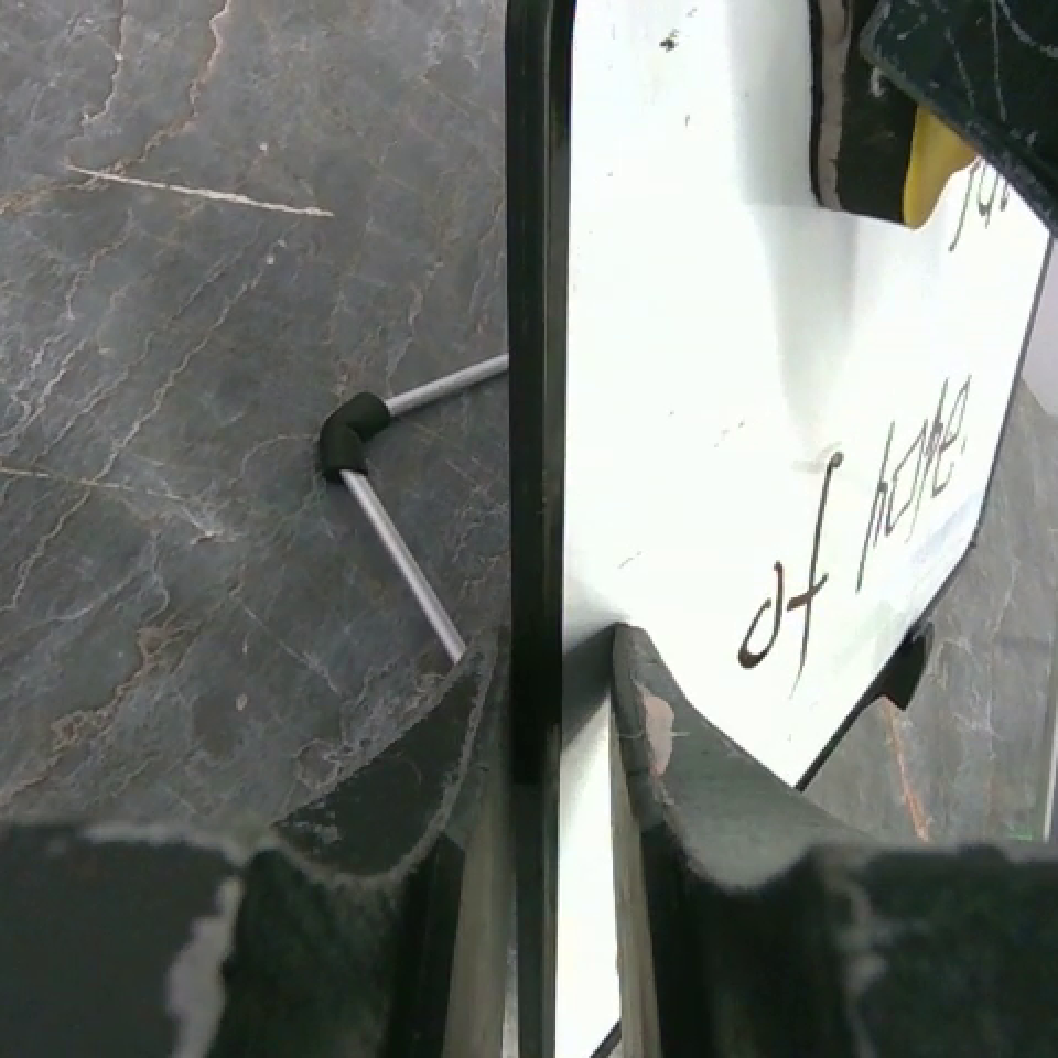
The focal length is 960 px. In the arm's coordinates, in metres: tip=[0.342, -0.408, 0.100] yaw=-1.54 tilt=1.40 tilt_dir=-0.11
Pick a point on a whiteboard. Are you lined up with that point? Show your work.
Whiteboard: pixel (728, 397)
Where the gripper would land if lowered straight down: (324, 758)
Error right in the picture: about 0.012 m
Error up in the picture: about 0.037 m
Picture right, in the arm's axes = (cos(yaw), sin(yaw)) = (cos(-1.54), sin(-1.54)) = (0.031, -1.000)
Picture up, in the arm's axes = (-sin(yaw), cos(yaw)) = (1.000, 0.031)
Move = error right * picture right + error up * picture up = 0.012 * (0.031, -1.000) + 0.037 * (1.000, 0.031) = (0.037, -0.011) m
Goal = tip + move = (0.342, -0.408) + (0.037, -0.011) = (0.379, -0.419) m
Distance to move = sqrt(0.037^2 + (-0.011)^2) = 0.039 m
Lined up (within 0.02 m)? 0.039 >= 0.02, so no
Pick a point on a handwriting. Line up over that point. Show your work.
Handwriting: pixel (823, 525)
Where the gripper would land if lowered straight down: (324, 758)
Error right in the picture: about 0.076 m
Error up in the picture: about 0.047 m
Picture right, in the arm's axes = (cos(yaw), sin(yaw)) = (cos(-1.54), sin(-1.54)) = (0.031, -1.000)
Picture up, in the arm's axes = (-sin(yaw), cos(yaw)) = (1.000, 0.031)
Move = error right * picture right + error up * picture up = 0.076 * (0.031, -1.000) + 0.047 * (1.000, 0.031) = (0.049, -0.075) m
Goal = tip + move = (0.342, -0.408) + (0.049, -0.075) = (0.391, -0.483) m
Distance to move = sqrt(0.049^2 + (-0.075)^2) = 0.090 m
Lined up before moving (within 0.02 m)? 0.090 >= 0.02, so no
